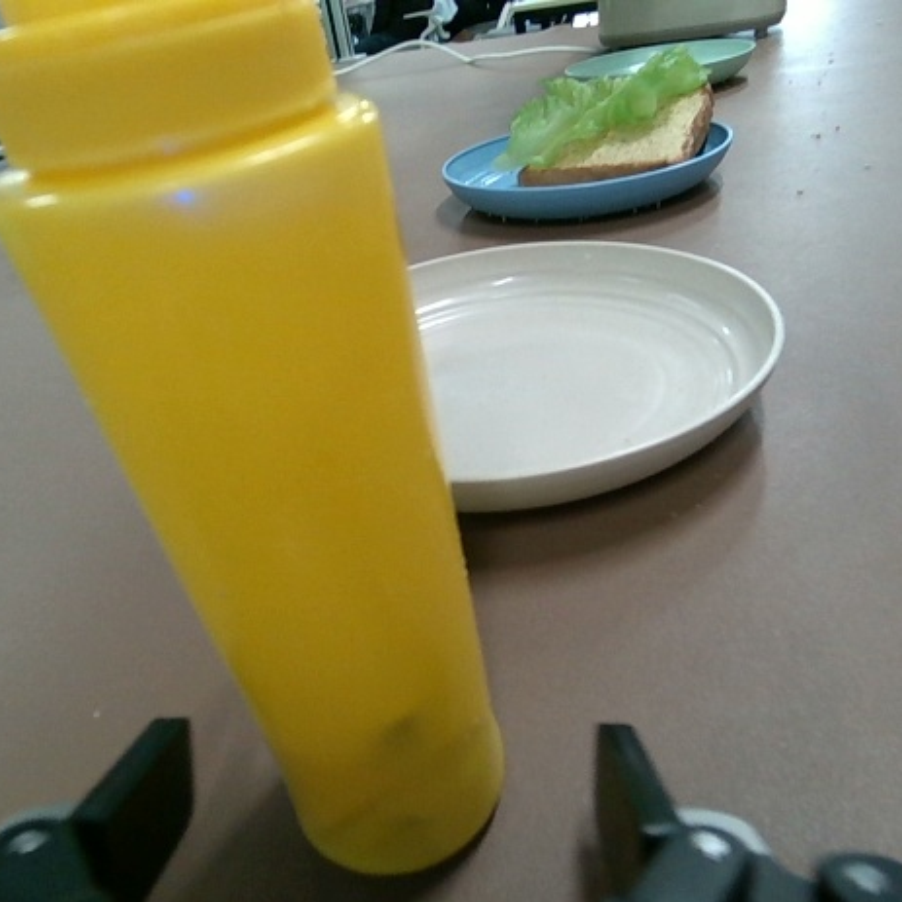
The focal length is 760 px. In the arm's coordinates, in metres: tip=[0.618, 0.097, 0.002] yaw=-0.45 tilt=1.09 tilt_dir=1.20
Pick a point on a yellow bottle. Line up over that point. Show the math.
Yellow bottle: pixel (260, 417)
Where the gripper would land: (406, 766)
Offset right in the image ≈ 0.004 m
Offset up in the image ≈ -0.022 m (as if seen from straight overhead; perspective puts the point's pixel above the landing spot)
Image right, in the arm's axes = (cos(yaw), sin(yaw)) = (cos(-0.45), sin(-0.45)) = (0.900, -0.435)
Image up, in the arm's axes = (-sin(yaw), cos(yaw)) = (0.435, 0.900)
Move = offset right × image right + offset up × image up = 0.004 × (0.900, -0.435) + (-0.022) × (0.435, 0.900) = (-0.006, -0.022) m
Target = tip + move = (0.618, 0.097) + (-0.006, -0.022) = (0.612, 0.075) m
Distance to move = √((-0.006)² + (-0.022)²) = 0.023 m
Lined up to begin with (within 0.02 m)? 0.023 ≥ 0.02, so no
